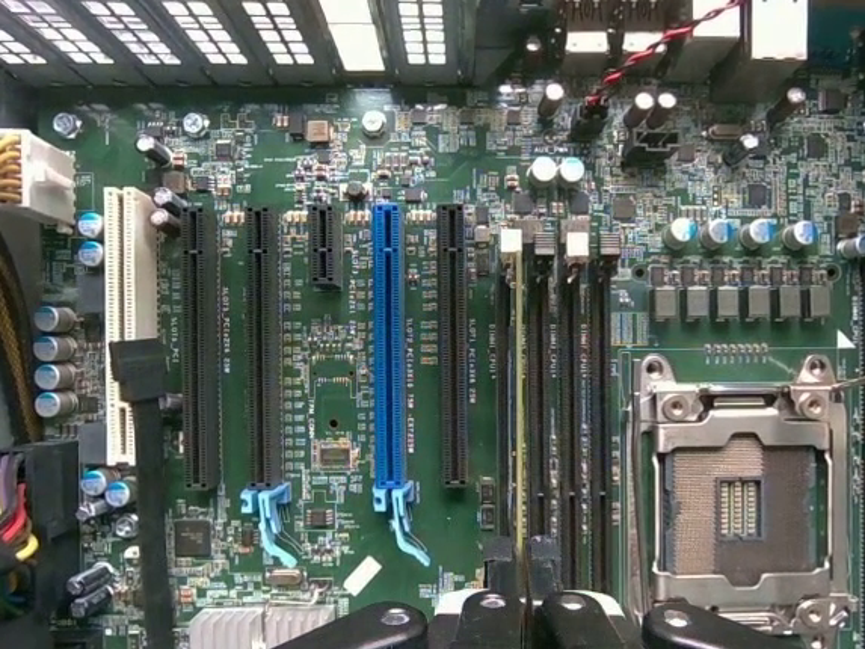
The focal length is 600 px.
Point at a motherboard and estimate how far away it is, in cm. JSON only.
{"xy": [455, 323], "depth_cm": 19.4}
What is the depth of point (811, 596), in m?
0.198
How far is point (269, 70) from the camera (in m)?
0.187
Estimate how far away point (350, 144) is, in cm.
19.7
